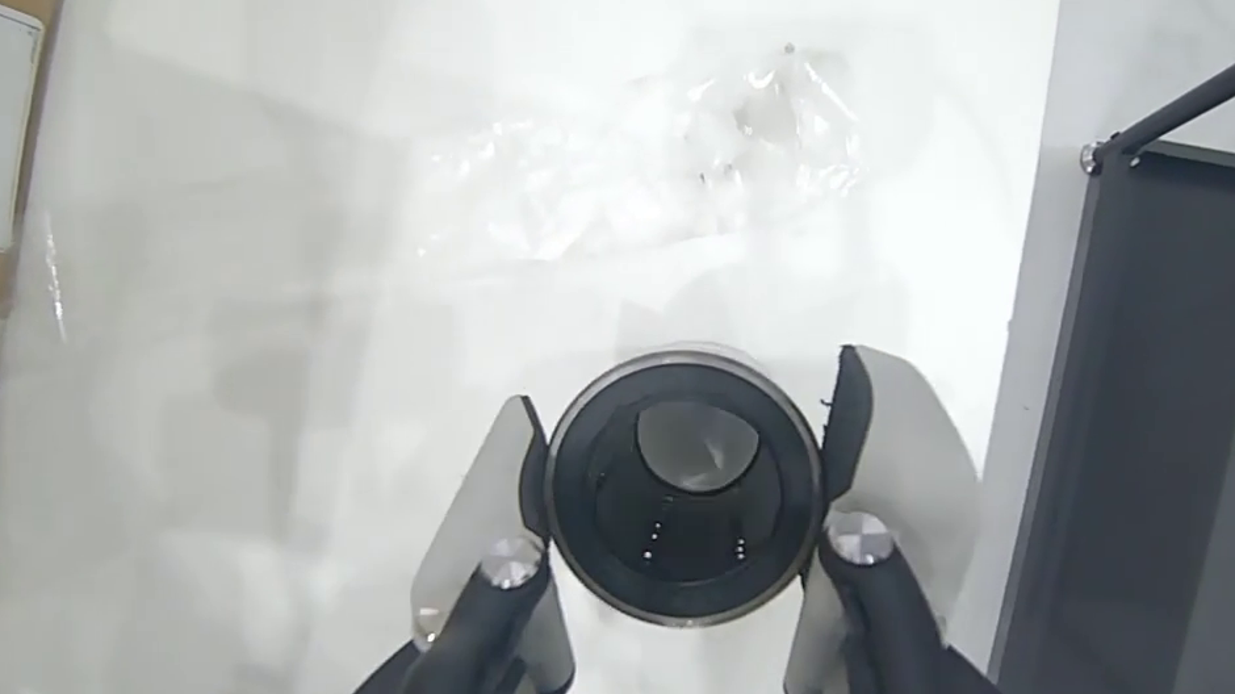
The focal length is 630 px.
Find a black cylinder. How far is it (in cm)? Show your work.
Position in the image: (686, 513)
Opposite edges: (684, 350), (684, 626)
Size in the image = 626 - 350 = 276 px
Real size: about 4.8 cm
Distance from the camera = focal length * real size / size in the image = 630 * 4.8 / 276 = 11.0 cm
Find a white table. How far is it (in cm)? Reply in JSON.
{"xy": [281, 65], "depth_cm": 18.1}
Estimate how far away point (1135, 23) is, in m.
0.73
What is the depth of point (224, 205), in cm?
18.8
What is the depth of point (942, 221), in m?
0.17
